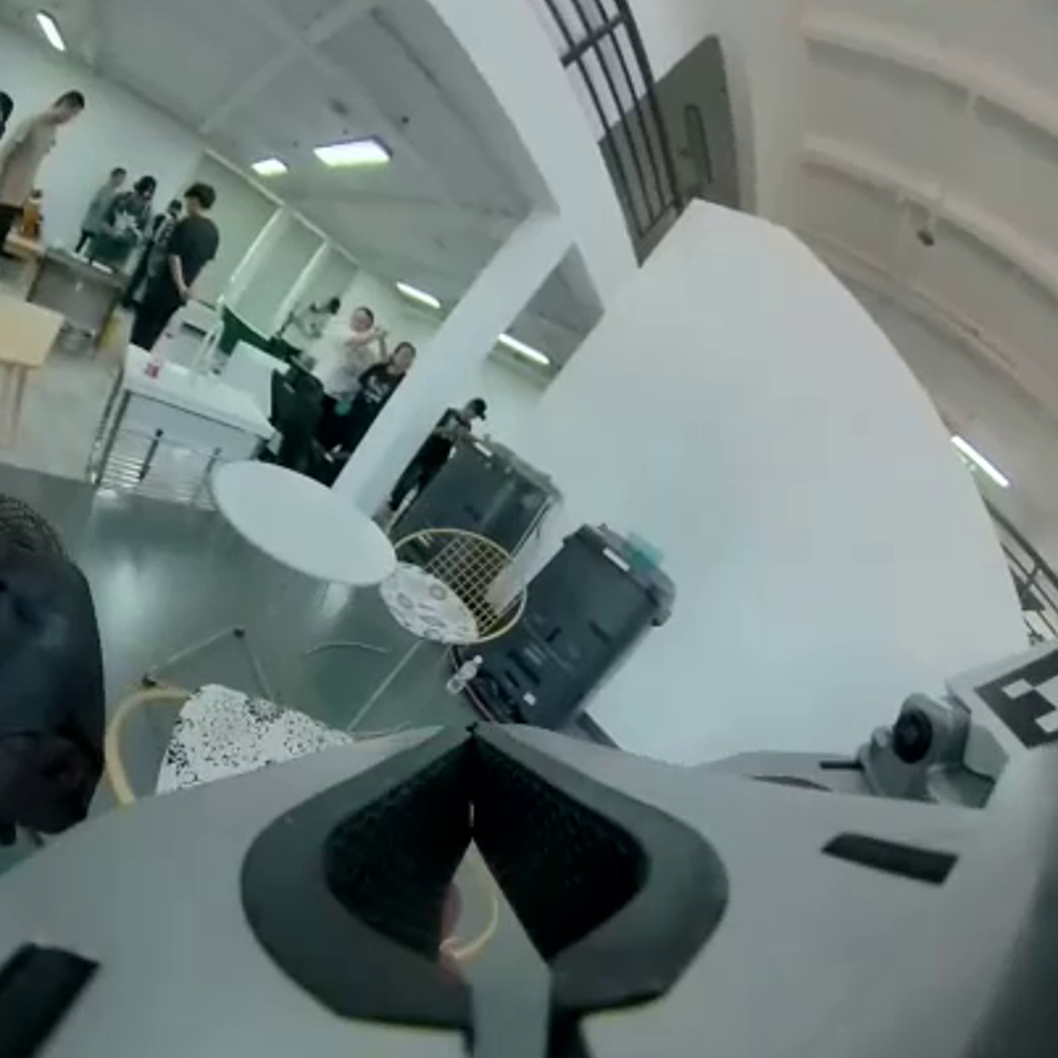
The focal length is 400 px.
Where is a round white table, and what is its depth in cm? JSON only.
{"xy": [303, 525], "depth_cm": 91.4}
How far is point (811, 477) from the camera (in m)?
2.102
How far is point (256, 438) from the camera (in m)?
1.837
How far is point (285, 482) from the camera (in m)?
1.050
